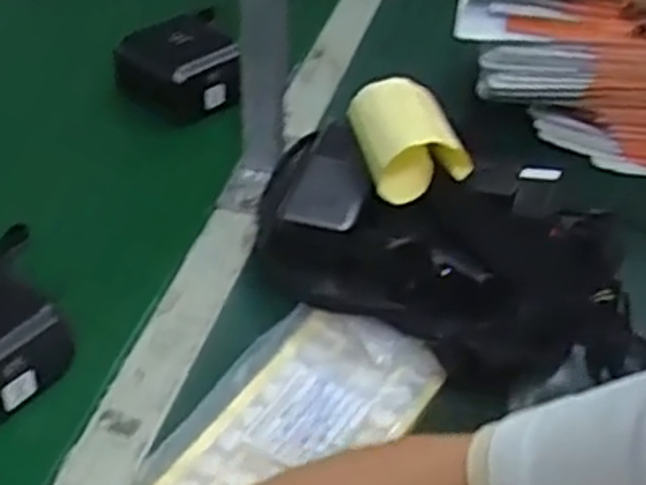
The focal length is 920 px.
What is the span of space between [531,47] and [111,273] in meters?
0.43

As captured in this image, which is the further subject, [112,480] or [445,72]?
[445,72]

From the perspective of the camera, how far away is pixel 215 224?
688 mm

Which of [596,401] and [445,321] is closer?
[596,401]

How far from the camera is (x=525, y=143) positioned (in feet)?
2.50

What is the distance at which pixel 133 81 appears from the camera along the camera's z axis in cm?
78.4

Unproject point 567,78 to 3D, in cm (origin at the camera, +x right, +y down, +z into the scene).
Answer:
(19.2, -12.9, 72.0)

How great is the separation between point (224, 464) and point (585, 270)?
0.27 meters

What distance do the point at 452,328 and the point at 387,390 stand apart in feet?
0.18

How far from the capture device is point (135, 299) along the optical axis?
872 mm

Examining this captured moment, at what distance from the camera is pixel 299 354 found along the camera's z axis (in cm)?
57.2

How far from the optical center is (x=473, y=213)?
0.59 metres

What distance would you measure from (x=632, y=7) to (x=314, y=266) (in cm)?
31.8

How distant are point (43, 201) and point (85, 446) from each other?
372mm

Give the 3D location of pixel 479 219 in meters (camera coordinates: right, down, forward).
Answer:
(0.101, -0.015, 0.590)

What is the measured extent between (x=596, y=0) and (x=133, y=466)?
0.47m

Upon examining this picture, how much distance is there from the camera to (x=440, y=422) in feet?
1.82

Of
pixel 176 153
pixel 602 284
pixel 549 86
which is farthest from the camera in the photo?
pixel 176 153

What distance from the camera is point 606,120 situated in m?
0.74

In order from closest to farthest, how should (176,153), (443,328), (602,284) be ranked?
(443,328), (602,284), (176,153)

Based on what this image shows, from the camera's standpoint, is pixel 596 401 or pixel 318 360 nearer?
pixel 596 401

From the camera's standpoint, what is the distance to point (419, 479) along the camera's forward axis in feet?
1.25

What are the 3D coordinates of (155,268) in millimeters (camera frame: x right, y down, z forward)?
(-158, 24, 865)
